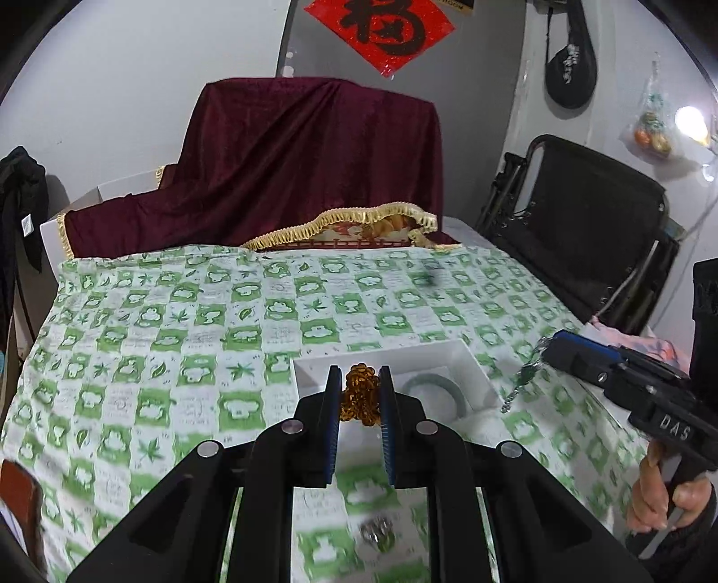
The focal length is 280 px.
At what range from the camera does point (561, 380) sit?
12.03 inches

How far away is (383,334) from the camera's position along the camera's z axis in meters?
0.336

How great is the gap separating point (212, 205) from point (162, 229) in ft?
0.292

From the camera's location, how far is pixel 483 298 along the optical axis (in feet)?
1.445

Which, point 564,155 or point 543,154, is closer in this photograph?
point 564,155

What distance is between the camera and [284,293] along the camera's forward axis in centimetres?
37.2

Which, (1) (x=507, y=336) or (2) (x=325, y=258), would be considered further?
(2) (x=325, y=258)

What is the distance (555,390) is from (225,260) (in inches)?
20.78

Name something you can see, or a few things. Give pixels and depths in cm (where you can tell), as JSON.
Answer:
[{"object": "chain", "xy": [521, 381]}, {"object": "amber bead necklace", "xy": [359, 397]}, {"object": "green bangle", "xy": [433, 388]}, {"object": "silver ring", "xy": [377, 534]}, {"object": "open white box", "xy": [467, 359], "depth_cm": 27.8}, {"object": "green checked tablecloth", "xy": [157, 341], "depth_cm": 26.0}]

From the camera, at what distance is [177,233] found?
34.4 cm

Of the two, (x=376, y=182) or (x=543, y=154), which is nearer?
(x=376, y=182)

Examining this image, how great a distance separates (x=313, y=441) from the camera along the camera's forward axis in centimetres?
7.2

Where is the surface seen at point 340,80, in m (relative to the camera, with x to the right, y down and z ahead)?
(-0.031, -0.357, 0.331)

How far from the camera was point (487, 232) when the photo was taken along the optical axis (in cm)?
81.0

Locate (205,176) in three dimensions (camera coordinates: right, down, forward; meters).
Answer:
(-0.223, -0.187, 0.321)

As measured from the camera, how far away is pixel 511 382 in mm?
299

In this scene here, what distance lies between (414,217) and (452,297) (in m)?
0.168

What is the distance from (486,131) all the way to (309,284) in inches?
32.21
